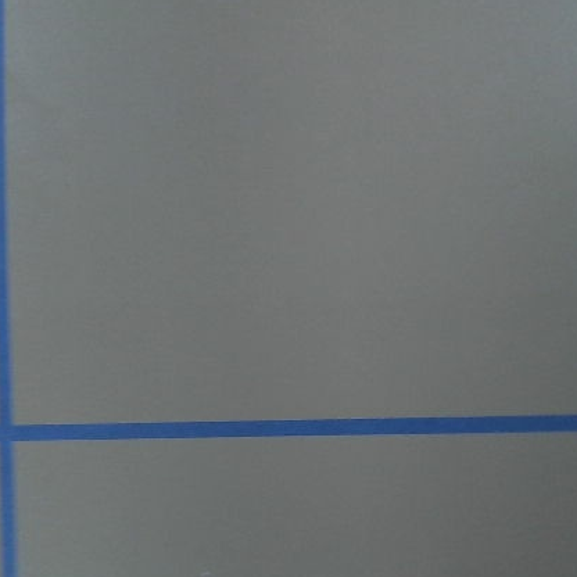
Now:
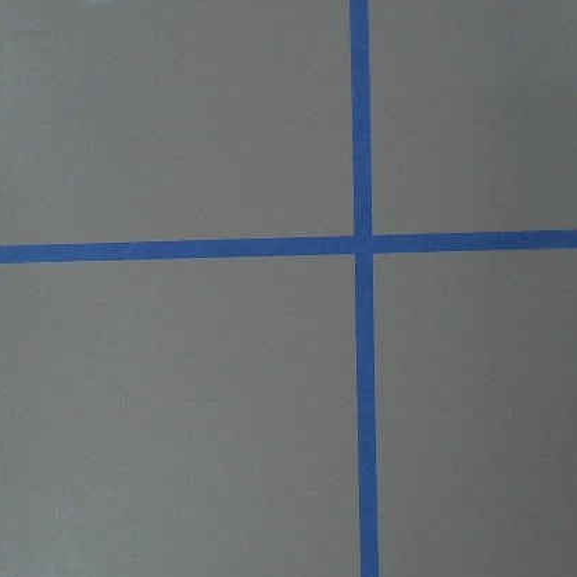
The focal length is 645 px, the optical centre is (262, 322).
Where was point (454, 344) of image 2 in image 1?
[83, 519]
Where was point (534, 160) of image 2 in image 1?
[148, 361]
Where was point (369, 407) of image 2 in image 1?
[12, 572]
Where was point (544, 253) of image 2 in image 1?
[157, 440]
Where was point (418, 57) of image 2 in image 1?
[53, 274]
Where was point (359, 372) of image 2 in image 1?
[4, 542]
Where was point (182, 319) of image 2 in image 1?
out of view
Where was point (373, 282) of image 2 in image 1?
[16, 464]
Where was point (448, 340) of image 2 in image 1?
[78, 515]
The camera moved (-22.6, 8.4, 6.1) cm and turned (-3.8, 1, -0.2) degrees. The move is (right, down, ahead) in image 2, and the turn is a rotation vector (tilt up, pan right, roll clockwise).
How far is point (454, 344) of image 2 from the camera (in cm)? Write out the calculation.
Match in image 1: (83, 519)
Lens distortion: small
Without the rotation = (83, 519) rotated by (3.8, -1, 0.2) degrees = (74, 473)
Disparity in x = 74 - 454 = -380 px
Pixels from centre = 74 - 262 = -188 px
Depth = (focal length * move right - pixels from centre * move ahead) / disparity = (645 * (-22.6) - (-188) * 6.1) / (-380) = (-14577 - (-1146.8)) / (-380) = -13430.2 / (-380) = 35.3 cm
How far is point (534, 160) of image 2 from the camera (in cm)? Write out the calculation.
Match in image 1: (148, 361)
Lens distortion: small
Without the rotation = (148, 361) rotated by (3.8, -1, 0.2) degrees = (137, 318)
Disparity in x = 137 - 534 = -397 px
Pixels from centre = 137 - 262 = -125 px
Depth = (focal length * move right - pixels from centre * move ahead) / disparity = (645 * (-22.6) - (-125) * 6.1) / (-397) = (-14577 - (-762.5)) / (-397) = -13814.5 / (-397) = 34.8 cm
